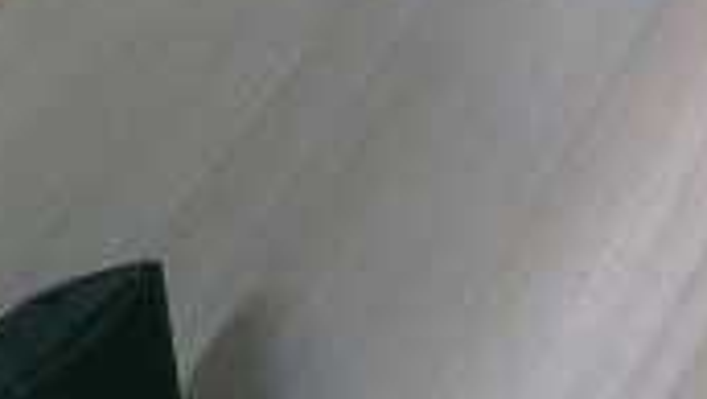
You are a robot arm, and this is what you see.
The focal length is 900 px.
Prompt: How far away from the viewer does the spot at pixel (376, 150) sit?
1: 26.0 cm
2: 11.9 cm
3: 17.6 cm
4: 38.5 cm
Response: 2

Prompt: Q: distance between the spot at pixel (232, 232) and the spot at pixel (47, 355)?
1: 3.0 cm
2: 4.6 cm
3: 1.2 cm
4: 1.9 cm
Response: 2

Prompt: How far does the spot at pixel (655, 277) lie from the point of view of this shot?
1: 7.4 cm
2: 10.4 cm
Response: 2

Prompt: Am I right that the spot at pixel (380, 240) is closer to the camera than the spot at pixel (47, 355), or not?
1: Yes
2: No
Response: 2

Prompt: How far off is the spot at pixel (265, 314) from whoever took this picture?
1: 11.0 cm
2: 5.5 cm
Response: 1

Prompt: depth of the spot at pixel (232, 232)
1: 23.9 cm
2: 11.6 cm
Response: 2

